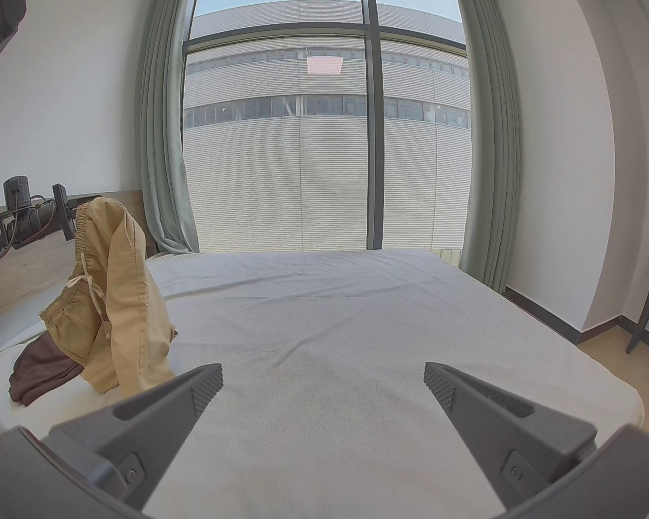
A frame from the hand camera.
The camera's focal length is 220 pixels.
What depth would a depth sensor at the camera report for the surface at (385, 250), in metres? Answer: 1.44 m
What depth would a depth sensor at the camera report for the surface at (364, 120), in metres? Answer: 1.39 m
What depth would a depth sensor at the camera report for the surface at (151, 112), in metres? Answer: 1.07 m
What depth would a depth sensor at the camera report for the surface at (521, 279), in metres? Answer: 1.33 m
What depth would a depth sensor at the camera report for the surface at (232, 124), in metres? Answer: 1.33 m
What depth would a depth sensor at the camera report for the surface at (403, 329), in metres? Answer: 0.60 m
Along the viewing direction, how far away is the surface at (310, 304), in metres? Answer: 0.77 m
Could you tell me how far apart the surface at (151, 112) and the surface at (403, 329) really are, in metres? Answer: 1.89 m
